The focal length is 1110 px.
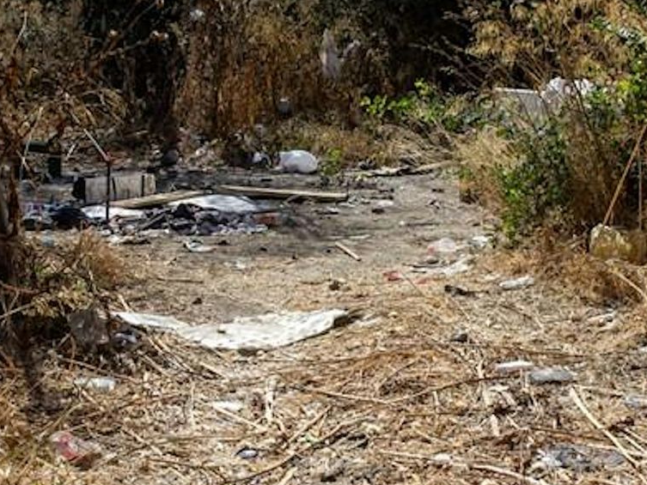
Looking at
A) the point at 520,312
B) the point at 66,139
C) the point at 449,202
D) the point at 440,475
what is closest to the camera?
the point at 440,475

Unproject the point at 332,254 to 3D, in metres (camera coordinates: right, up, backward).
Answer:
(0.04, -0.06, -5.70)

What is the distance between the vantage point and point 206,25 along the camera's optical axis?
30.5 ft

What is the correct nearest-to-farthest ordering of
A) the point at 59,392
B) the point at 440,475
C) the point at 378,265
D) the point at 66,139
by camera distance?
the point at 440,475, the point at 59,392, the point at 378,265, the point at 66,139

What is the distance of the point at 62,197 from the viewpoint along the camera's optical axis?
7.20 m

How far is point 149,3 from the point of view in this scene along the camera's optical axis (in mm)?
9730

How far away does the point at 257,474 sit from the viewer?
9.80 feet

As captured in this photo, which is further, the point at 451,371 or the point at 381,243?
the point at 381,243

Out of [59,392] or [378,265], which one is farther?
[378,265]

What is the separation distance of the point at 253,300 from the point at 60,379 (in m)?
1.36

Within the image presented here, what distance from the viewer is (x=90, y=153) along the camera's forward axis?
9.06 metres

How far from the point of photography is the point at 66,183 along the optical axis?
7.78 m

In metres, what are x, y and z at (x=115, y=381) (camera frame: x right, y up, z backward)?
(-0.67, -0.45, -3.60)

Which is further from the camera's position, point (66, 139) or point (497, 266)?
point (66, 139)

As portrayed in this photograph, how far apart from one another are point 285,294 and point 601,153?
59.5 inches

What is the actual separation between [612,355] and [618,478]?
0.92 meters

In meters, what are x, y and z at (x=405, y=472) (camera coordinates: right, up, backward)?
(0.22, -0.61, -2.94)

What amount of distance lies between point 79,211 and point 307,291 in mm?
1979

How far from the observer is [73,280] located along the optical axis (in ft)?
13.2

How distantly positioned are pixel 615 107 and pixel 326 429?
2.39 metres

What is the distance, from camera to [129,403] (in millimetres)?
3443

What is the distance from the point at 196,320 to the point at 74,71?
7.68 feet

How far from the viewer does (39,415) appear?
3.30 metres
